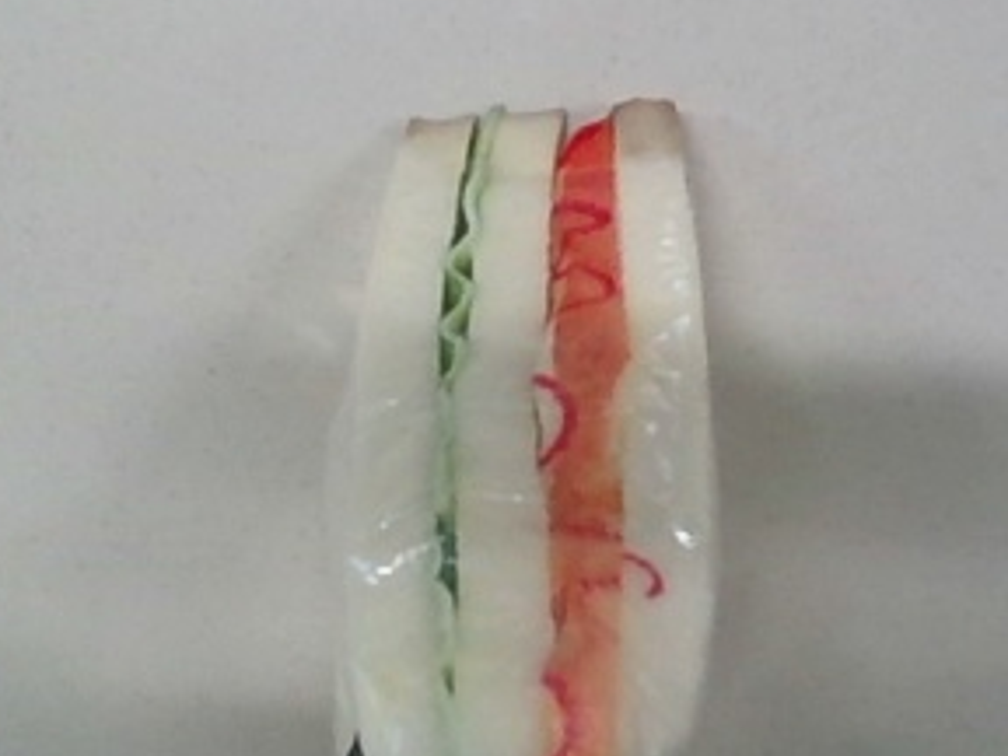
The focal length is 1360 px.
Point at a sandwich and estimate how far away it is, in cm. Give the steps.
Location: (526, 642)
Endpoints: (332, 667), (707, 662)
Apparent size = sqrt((707 - 332)^2 + (667 - 662)^2) = 375 px
Real size ≈ 4.9 cm
Depth = focal length * real size / apparent size = 1360 * 4.9 / 375 = 17.8 cm
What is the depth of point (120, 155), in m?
0.228
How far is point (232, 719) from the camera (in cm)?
25.1
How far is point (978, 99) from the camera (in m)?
0.232
